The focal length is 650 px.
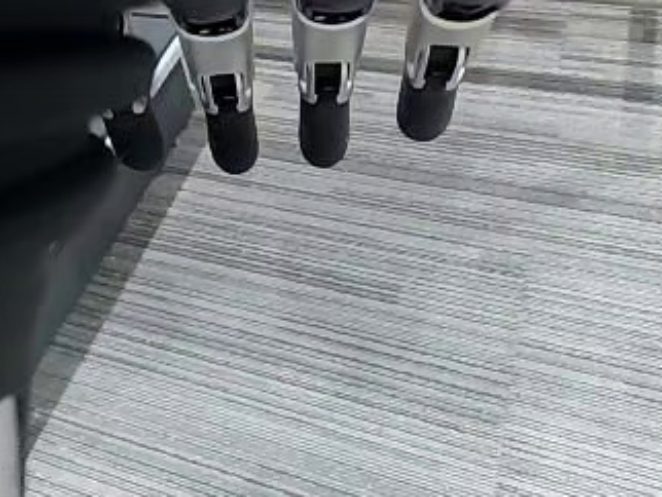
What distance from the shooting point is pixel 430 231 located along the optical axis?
76.0 centimetres

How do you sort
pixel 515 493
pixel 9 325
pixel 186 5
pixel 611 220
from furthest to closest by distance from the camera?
pixel 611 220 > pixel 515 493 > pixel 186 5 > pixel 9 325

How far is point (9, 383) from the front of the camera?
3.42 inches

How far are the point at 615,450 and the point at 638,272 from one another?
0.204 metres

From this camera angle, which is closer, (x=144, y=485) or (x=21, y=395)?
(x=21, y=395)

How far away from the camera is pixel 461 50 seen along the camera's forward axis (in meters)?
0.152

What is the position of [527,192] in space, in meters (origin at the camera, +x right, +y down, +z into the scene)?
(0.230, -0.066, 0.793)

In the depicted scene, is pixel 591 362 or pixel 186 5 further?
pixel 591 362

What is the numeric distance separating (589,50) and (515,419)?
0.562 metres

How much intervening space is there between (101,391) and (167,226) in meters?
0.216

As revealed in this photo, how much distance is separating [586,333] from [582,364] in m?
0.036

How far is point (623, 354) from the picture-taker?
66.8cm

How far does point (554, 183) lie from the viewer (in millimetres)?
799

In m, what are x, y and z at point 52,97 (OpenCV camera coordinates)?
(-0.031, -0.017, 0.070)

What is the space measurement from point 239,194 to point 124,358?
24.9 cm

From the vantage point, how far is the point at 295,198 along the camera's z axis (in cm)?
79.1

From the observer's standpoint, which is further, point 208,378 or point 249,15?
point 208,378

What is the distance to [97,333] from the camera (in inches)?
27.05

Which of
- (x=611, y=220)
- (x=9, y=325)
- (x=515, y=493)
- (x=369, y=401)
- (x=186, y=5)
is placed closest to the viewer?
(x=9, y=325)

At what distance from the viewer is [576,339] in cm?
67.8

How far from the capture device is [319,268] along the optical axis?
0.732 meters

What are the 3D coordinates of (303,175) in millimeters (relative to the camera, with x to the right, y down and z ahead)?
(-36, -91, 812)

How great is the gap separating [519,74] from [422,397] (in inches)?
19.51
